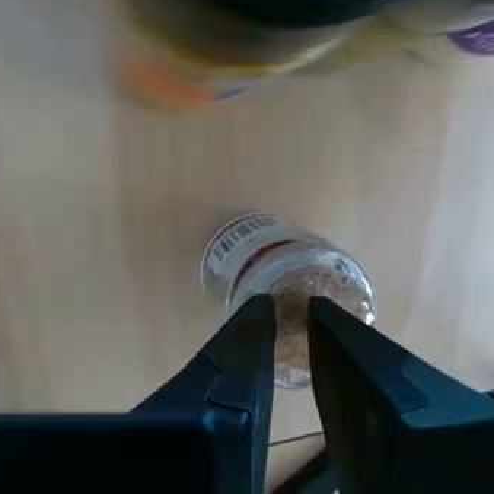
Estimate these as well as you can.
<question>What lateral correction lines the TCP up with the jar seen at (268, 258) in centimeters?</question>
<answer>left: 0.5</answer>
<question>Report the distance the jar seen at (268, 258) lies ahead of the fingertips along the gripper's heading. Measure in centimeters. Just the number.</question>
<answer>2.1</answer>
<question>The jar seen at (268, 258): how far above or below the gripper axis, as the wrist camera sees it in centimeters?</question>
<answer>up: 0.5</answer>
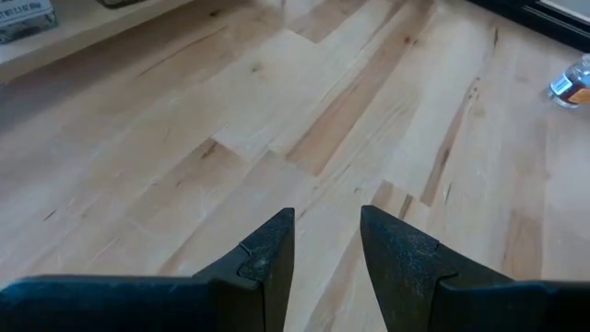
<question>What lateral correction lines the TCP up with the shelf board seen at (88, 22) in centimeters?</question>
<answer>left: 16.2</answer>
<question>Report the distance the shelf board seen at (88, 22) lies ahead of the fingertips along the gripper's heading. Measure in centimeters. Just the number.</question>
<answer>14.0</answer>
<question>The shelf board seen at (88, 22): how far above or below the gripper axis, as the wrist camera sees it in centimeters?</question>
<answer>up: 8.2</answer>
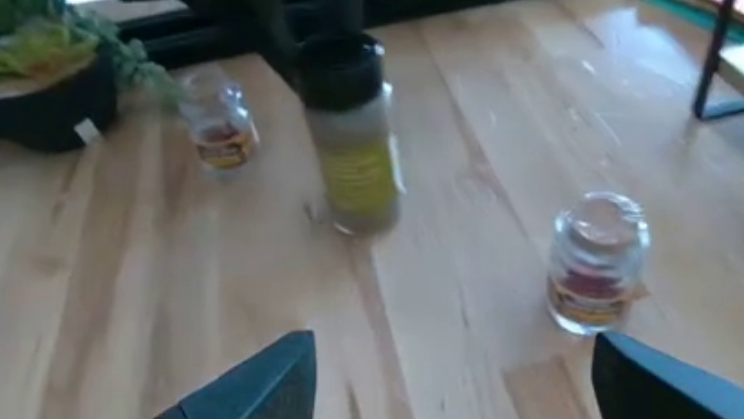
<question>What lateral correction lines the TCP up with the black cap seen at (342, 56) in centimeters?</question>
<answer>left: 4.0</answer>
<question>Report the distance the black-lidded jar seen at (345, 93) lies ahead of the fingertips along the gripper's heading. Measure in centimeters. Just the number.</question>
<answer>19.6</answer>
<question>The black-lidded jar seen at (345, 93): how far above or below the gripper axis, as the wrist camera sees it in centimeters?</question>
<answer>up: 3.0</answer>
